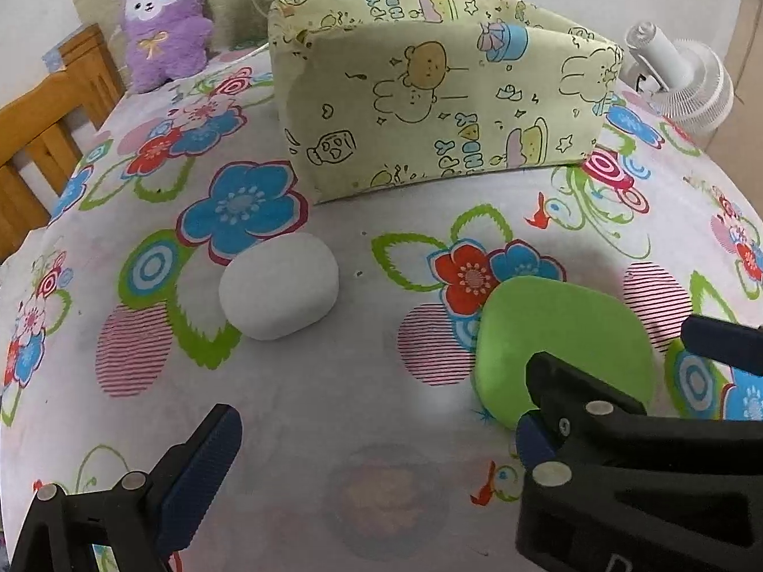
Judging by eye, the white rounded case at [279, 286] is 15 centimetres from the camera.
The white rounded case at [279, 286] is approximately 5 centimetres in width.
Measured from the camera, the pale yellow cartoon-print box at [429, 97] is 14 centimetres away.
